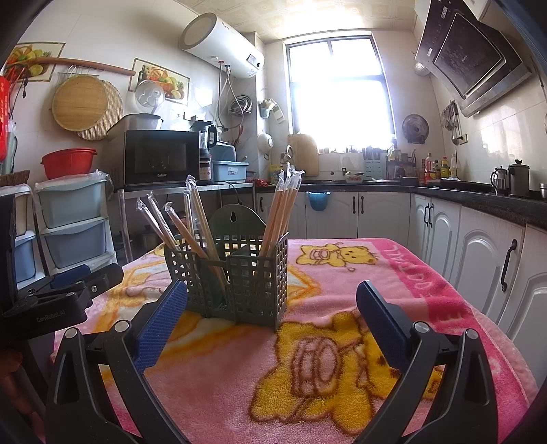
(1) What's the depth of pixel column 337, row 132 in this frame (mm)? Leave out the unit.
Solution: 2003
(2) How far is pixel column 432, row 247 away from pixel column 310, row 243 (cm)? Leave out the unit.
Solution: 73.3
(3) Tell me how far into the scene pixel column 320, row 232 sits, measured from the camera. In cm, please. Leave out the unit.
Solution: 160.7
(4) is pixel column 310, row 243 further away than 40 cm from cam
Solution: yes
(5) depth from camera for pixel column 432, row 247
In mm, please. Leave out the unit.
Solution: 843
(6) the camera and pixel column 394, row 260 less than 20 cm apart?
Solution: no
